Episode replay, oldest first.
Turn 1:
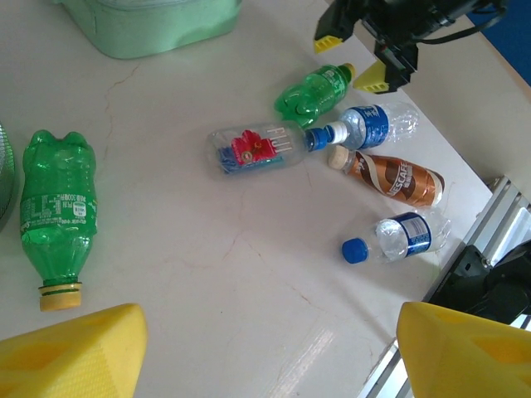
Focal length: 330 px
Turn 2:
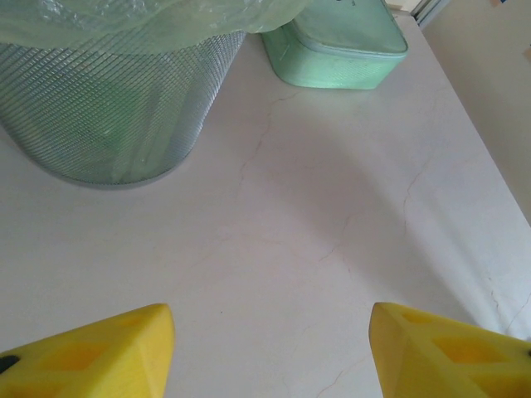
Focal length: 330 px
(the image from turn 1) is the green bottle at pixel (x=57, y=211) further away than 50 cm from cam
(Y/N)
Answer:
N
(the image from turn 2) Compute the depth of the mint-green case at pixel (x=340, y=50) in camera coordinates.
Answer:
approx. 47.3 cm
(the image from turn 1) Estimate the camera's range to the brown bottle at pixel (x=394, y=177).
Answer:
approx. 45.0 cm
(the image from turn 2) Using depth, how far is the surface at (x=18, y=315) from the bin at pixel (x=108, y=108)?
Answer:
approx. 21.4 cm
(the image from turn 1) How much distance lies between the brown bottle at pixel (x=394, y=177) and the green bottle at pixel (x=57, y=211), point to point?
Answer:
approx. 39.8 cm
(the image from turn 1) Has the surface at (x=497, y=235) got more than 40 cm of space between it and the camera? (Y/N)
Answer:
Y
